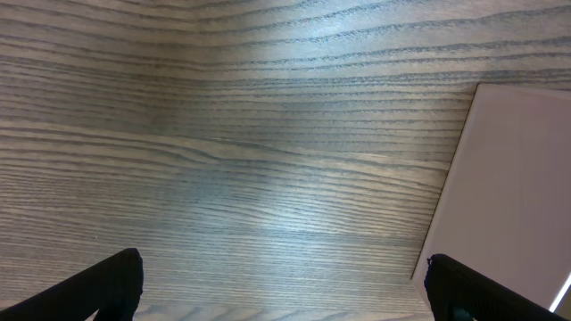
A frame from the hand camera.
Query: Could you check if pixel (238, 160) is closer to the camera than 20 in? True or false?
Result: true
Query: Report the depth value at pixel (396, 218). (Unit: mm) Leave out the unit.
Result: 241
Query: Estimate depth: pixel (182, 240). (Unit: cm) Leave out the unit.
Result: 23.3
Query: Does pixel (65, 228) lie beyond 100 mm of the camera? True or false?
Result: true
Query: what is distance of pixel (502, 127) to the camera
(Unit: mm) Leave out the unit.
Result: 179
